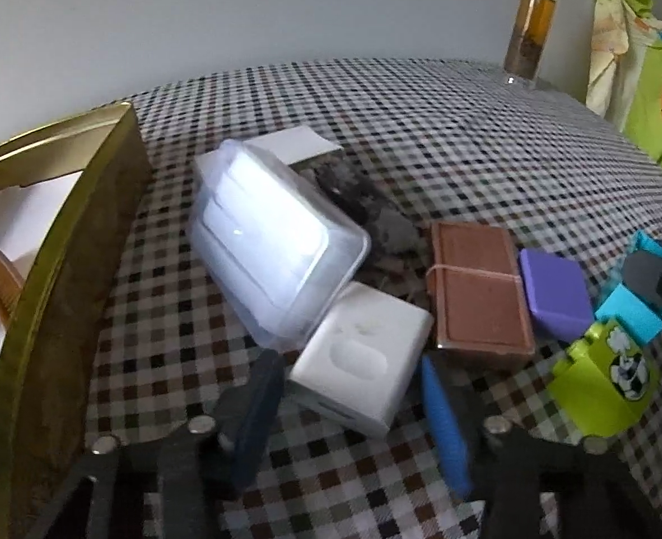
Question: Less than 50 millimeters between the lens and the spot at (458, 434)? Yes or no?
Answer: No.

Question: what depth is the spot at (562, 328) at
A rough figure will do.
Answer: Roughly 5 inches.

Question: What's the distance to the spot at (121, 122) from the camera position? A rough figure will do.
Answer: It's about 6 inches away.

